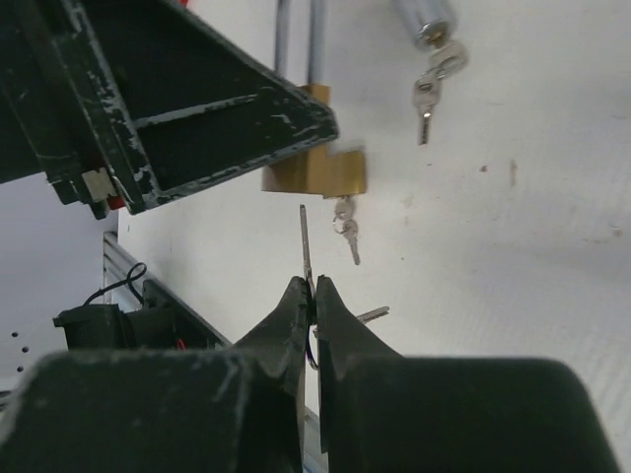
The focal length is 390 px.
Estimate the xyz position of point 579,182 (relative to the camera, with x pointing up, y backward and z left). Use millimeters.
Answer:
(28, -189, -130)

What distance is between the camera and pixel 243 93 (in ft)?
0.448

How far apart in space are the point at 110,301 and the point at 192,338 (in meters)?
0.328

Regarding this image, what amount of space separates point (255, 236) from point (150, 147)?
0.261 meters

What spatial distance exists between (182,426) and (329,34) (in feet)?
1.042

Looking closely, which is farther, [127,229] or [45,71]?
[127,229]

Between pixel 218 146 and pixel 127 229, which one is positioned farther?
pixel 127 229

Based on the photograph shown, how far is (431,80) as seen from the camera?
237 mm

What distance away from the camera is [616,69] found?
0.176 metres

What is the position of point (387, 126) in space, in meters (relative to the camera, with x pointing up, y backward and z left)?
(0.078, -0.265, -0.049)

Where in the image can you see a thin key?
(305,236)

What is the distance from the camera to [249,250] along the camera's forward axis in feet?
1.283

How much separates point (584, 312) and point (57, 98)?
237 millimetres

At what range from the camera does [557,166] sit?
0.195 m

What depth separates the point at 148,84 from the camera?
0.396 ft

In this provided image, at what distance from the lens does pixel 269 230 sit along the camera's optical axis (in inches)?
14.42

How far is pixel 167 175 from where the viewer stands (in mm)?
123
